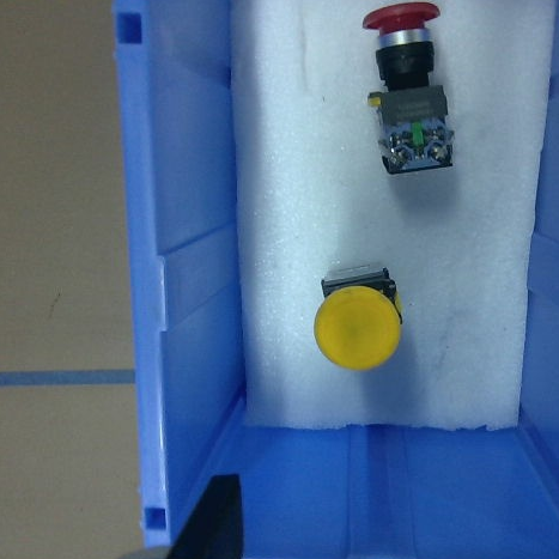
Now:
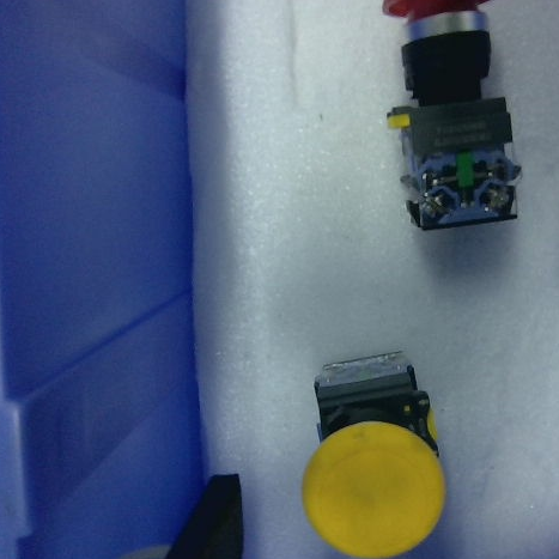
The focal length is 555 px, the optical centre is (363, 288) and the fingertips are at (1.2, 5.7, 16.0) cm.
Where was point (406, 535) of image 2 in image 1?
[377, 353]
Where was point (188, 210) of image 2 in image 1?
[233, 164]
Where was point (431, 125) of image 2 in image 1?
[394, 104]
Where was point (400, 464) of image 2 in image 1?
[372, 310]
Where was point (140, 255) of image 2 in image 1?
[209, 191]
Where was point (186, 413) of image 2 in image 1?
[234, 305]
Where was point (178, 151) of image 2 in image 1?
[227, 123]
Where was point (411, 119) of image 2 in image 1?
[381, 100]
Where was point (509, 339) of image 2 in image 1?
[456, 254]
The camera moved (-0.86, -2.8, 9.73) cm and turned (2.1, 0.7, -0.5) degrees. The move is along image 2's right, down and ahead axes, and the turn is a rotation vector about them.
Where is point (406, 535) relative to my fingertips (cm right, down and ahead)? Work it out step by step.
Match in image 1: (377, 353)
Lens distortion: small
Corrected for the turn = (377, 353) rotated by (-2.1, -0.7, 0.5) degrees = (370, 374)
Disparity in y = 374 - 535 = -161 px
Pixels from centre = 374 - 288 = 86 px
Depth = (focal length * move down - pixels from centre * move ahead) / disparity = (555 * (-2.8) - 86 * 9.73) / (-161) = (-1554 - 836.78) / (-161) = -2390.78 / (-161) = 14.8 cm
Right of the camera = (x - centre x) * depth / focal length = (406 - 363) * 14.8 / 555 = 1.1 cm
Down from the camera = (y - centre y) * depth / focal length = (535 - 288) * 14.8 / 555 = 6.6 cm
From the fingertips = (right, down, depth) - fingertips = (1.1, 6.6, 14.8) - (1.2, 5.7, 16.0) = (-0.1, 0.9, -1.2) cm
Is that point where the fingertips would close? yes
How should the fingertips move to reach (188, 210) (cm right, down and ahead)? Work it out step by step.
Match in image 1: (233, 164)
Lens distortion: small
Corrected for the turn = (233, 164) rotated by (-2.1, -0.7, 0.5) degrees = (228, 184)
Disparity in x = 228 - 188 = 40 px
Pixels from centre = 228 - 363 = -135 px
Depth = (focal length * move right - pixels from centre * move ahead) / disparity = (555 * (-0.86) - (-135) * 9.73) / 40 = (-477.3 - (-1313.55)) / 40 = 836.25 / 40 = 20.9 cm
Right of the camera = (x - centre x) * depth / focal length = (188 - 363) * 20.9 / 555 = -6.6 cm
Down from the camera = (y - centre y) * depth / focal length = (210 - 288) * 20.9 / 555 = -2.9 cm
From the fingertips = (right, down, depth) - fingertips = (-6.6, -2.9, 20.9) - (1.2, 5.7, 16.0) = (-7.8, -8.6, 4.9) cm
Is that point where the fingertips would close? no
